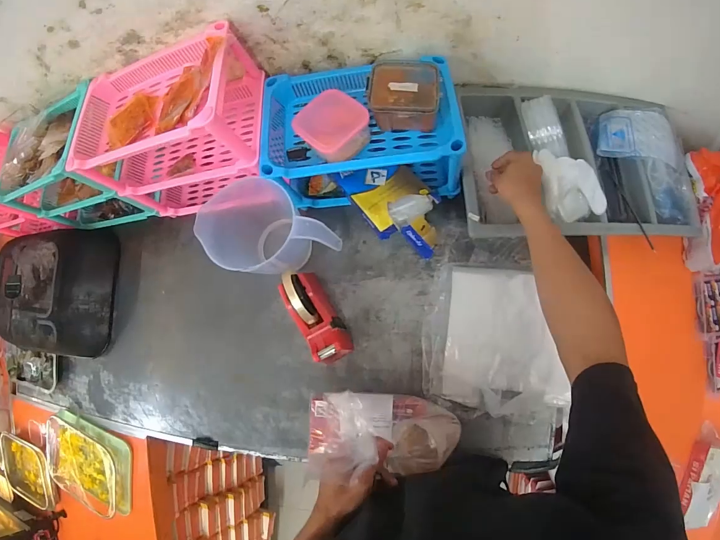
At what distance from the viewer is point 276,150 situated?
60.5cm

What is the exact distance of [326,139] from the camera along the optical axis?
0.525 meters

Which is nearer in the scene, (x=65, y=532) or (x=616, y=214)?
(x=616, y=214)

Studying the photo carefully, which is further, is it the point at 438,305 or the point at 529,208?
the point at 438,305

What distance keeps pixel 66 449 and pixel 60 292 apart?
1.457ft

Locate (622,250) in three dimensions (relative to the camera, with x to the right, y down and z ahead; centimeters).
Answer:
(46.8, -4.4, 55.6)

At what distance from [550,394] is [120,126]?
850mm

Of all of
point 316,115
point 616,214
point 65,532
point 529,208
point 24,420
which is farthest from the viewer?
point 24,420

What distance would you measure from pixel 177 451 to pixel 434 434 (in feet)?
2.491

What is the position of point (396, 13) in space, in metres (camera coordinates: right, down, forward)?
(0.066, -0.386, 0.476)

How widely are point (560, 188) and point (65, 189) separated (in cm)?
106.1

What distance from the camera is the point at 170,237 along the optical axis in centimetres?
77.8

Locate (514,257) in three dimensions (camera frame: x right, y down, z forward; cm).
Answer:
(28.3, -2.7, 65.5)

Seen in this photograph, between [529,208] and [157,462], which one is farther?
[157,462]

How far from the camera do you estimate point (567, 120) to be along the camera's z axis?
0.605 meters

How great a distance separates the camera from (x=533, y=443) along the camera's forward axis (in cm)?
59.1

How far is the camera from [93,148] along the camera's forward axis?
20.65 inches

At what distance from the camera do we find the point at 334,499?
395 mm

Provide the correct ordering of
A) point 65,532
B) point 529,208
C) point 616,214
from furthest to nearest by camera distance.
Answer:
1. point 65,532
2. point 616,214
3. point 529,208

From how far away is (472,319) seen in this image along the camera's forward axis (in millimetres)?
630

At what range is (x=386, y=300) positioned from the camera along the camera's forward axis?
678mm

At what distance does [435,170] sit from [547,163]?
0.221m

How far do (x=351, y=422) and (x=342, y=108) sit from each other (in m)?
0.429
